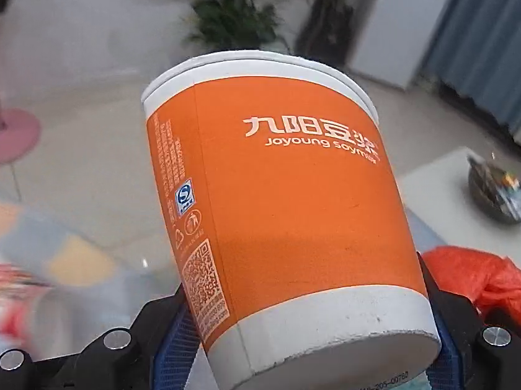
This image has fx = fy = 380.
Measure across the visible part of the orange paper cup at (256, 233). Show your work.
True size: about 6.1 cm
Edge pixels: (174, 257), (399, 193)
Size in the image = sqrt((399 - 174)^2 + (257 - 193)^2) = 234 px
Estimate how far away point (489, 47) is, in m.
2.30
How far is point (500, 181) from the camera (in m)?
1.10
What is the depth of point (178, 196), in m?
0.09
